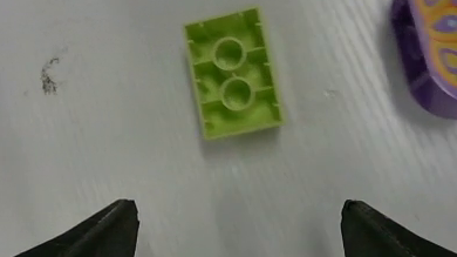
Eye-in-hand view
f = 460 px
**What forward distance along the approach axis separates the fingertips from the flat lime-green brick? (in millimetres)**
56 millimeters

